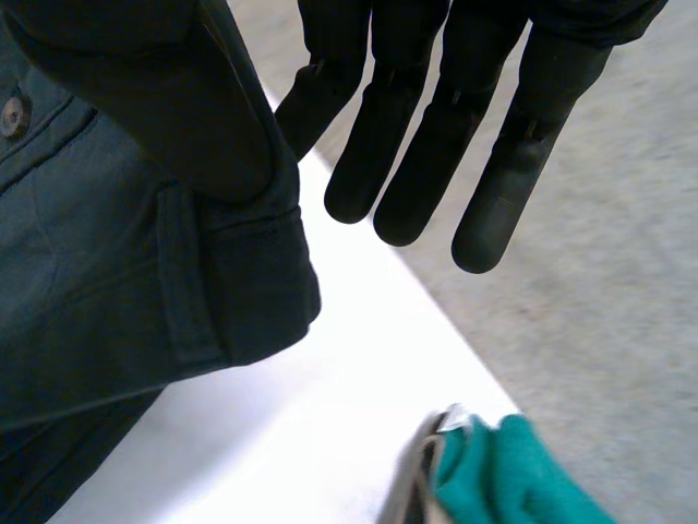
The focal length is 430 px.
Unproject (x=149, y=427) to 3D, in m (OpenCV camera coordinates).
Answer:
(-0.131, 0.114, 0.287)

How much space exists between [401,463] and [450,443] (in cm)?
8.7

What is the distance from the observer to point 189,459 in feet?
0.957

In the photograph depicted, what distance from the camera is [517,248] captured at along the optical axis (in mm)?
635

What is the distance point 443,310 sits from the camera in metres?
0.712

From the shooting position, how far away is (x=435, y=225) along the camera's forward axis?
68.7 cm

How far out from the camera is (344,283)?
55.4 centimetres

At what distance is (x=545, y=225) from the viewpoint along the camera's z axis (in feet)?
1.996

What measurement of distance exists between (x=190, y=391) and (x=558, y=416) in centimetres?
58.3

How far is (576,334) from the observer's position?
0.622m

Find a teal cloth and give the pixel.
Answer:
(502,475)

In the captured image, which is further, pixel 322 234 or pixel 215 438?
pixel 322 234

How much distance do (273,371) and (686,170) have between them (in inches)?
21.21

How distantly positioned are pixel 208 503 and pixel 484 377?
0.504 meters

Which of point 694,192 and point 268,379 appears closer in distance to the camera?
point 268,379

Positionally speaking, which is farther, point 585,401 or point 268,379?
point 585,401

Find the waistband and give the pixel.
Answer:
[110,274]

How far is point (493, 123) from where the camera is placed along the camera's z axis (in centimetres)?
60.9

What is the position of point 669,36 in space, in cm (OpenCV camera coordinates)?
(37.9, -25.9, 49.8)
